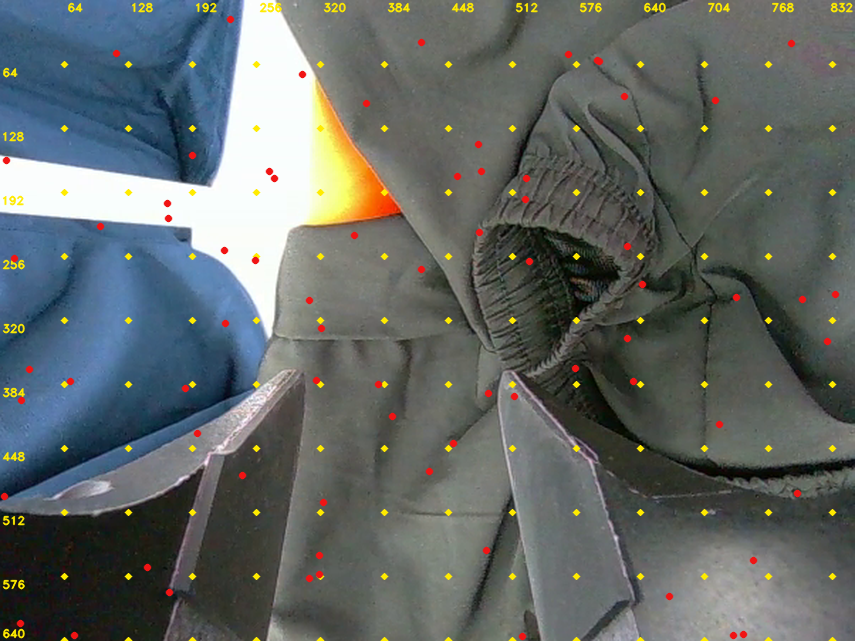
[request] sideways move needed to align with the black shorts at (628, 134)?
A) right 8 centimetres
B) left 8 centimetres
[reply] A
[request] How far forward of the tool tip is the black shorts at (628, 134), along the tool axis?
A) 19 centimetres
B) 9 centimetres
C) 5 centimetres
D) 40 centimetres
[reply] B
